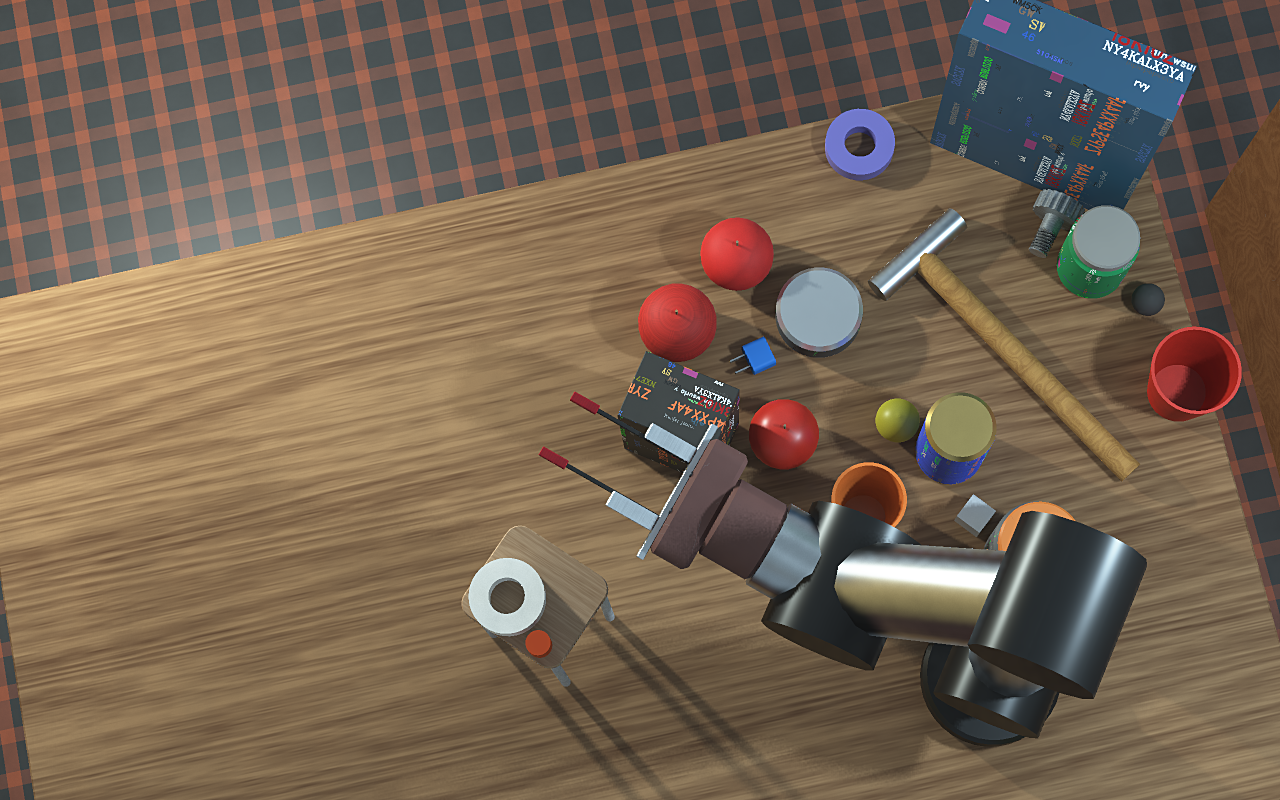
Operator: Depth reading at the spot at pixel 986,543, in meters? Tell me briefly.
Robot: That's 2.22 meters.
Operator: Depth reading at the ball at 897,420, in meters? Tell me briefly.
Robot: That's 2.23 meters.
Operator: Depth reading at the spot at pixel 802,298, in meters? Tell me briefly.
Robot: That's 2.27 meters.
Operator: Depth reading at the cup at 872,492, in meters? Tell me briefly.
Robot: That's 2.24 meters.
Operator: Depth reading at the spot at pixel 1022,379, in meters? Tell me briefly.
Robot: That's 2.27 meters.
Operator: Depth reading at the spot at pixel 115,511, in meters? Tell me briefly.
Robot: That's 2.29 meters.
